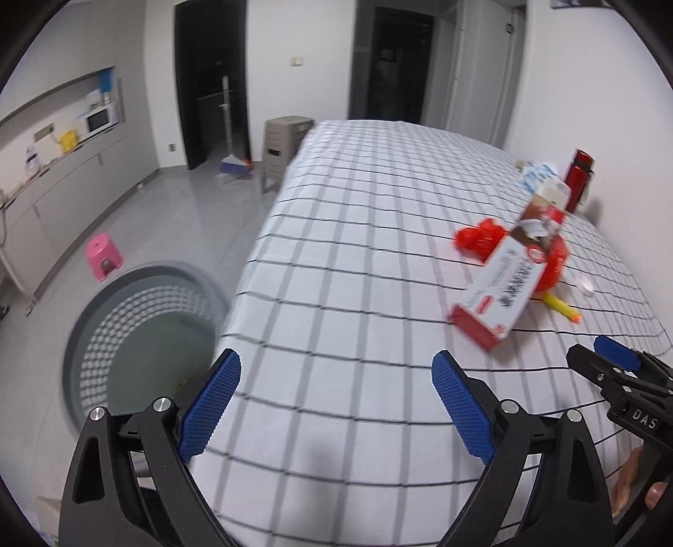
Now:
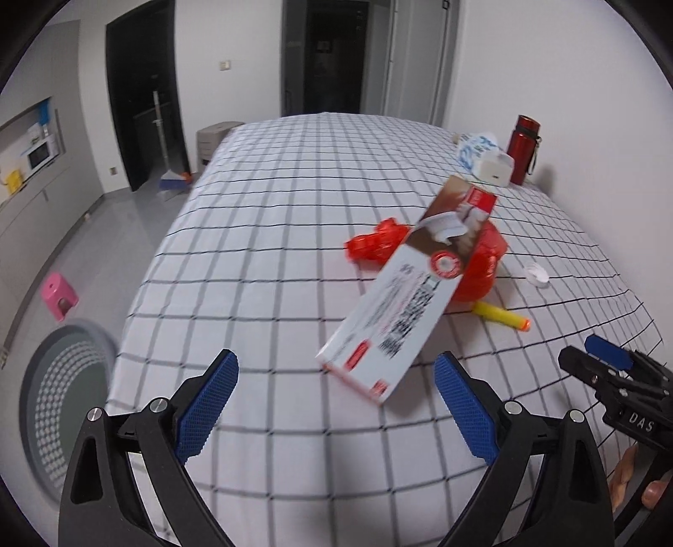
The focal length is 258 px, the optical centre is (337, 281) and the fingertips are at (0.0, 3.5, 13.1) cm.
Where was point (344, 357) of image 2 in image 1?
[474, 304]
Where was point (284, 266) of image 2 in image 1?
[404, 243]
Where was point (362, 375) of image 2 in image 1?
[487, 318]
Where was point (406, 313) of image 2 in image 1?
[514, 281]
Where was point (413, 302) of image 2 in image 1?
[517, 274]
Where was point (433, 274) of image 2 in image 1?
[528, 259]
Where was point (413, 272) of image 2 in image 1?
[515, 255]
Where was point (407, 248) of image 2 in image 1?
[510, 238]
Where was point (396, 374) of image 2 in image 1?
[509, 322]
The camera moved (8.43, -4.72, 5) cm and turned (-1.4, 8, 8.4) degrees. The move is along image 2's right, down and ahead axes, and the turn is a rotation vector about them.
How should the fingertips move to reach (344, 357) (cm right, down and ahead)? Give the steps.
In image 1: (474, 304)
Lens distortion: too large to triangulate
Depth ≈ 15.6 cm
Right of the camera = (x - centre x) · depth / focal length = (344 - 337) · 15.6 / 258 = 0.4 cm
Down from the camera = (y - centre y) · depth / focal length = (357 - 281) · 15.6 / 258 = 4.6 cm
Offset = (right, down, depth) - fingertips = (0.4, 4.6, 15.6) - (0.0, 3.5, 13.1) = (0.4, 1.1, 2.5) cm
Between the fingers? no
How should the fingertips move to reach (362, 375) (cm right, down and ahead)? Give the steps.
In image 1: (487, 318)
Lens distortion: too large to triangulate
Depth ≈ 14.9 cm
Right of the camera ≈ 1.5 cm
Down from the camera ≈ 5.7 cm
Offset = (right, down, depth) - fingertips = (1.5, 5.7, 14.9) - (0.0, 3.5, 13.1) = (1.5, 2.2, 1.8) cm
Between the fingers? no
